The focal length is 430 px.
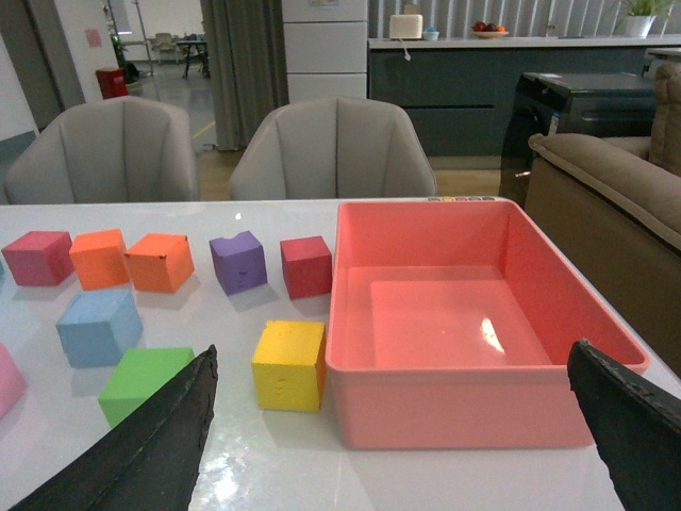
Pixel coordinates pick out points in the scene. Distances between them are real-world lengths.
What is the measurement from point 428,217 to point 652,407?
1.760 feet

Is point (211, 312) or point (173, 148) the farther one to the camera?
point (173, 148)

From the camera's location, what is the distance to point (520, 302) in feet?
1.780

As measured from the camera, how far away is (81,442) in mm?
386

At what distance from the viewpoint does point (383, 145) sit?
3.394 feet

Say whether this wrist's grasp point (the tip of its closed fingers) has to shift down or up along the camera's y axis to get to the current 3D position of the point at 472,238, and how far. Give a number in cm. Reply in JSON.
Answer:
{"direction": "up", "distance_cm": 5.4}

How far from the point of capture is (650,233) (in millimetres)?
1070

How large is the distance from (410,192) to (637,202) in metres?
0.647

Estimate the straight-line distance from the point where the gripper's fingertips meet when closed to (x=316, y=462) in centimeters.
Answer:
30.6

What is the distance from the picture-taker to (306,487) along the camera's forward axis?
34.6cm

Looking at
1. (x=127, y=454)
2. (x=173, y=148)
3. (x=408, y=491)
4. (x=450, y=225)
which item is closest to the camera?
(x=127, y=454)

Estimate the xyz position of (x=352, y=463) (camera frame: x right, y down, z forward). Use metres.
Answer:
(0.010, 0.175, 0.363)

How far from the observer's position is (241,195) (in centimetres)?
95.1

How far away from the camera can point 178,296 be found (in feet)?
1.928

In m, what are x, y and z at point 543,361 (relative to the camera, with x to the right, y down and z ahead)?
(0.219, 0.110, 0.459)

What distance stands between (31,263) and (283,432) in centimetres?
46.5

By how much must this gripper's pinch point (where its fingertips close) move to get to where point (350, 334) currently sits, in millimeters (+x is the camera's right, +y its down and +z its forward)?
(3, 66, 405)

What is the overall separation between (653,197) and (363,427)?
3.682 feet

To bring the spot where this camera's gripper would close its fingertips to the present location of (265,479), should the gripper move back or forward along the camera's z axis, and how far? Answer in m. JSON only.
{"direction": "forward", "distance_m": 0.252}

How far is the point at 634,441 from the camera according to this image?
0.079 m

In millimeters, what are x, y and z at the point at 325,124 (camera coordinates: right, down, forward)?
(-41, -342, 1059)

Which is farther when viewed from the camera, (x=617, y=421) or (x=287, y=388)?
(x=287, y=388)

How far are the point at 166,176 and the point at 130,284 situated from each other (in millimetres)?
494

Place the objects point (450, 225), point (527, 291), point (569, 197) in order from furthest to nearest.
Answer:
point (569, 197) > point (450, 225) > point (527, 291)

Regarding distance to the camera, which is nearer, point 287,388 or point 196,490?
point 196,490

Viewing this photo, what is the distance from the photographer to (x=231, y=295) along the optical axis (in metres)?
0.588

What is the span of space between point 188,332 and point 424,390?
32.0 cm
